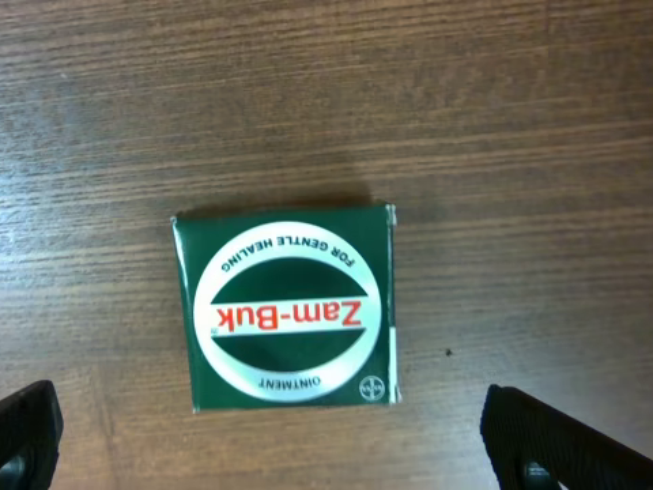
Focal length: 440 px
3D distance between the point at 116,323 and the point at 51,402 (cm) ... 7.2
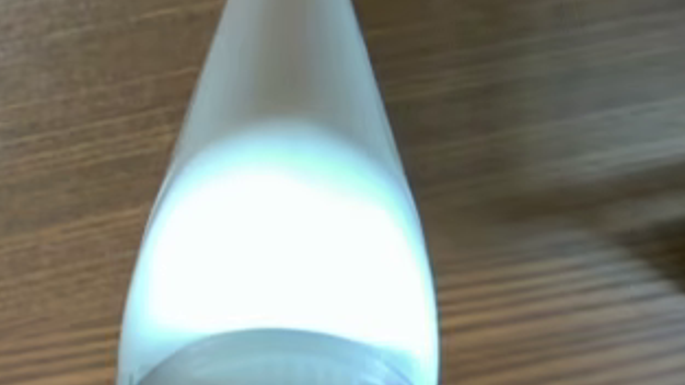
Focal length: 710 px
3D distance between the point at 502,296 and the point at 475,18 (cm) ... 8.8
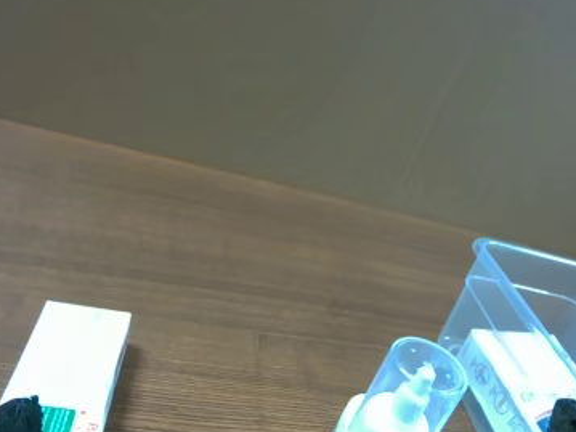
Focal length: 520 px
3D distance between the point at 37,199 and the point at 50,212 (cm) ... 2.2
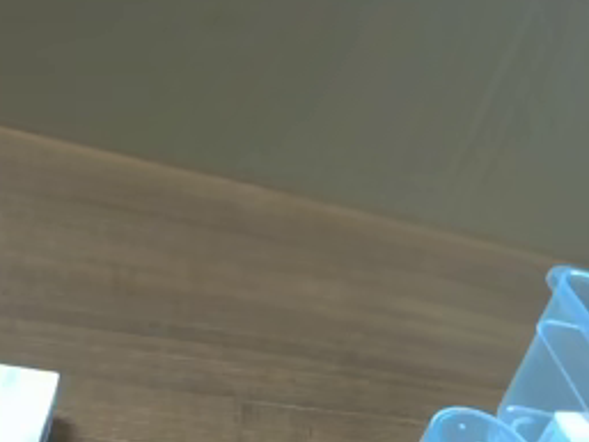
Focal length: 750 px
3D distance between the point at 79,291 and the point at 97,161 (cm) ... 17.9
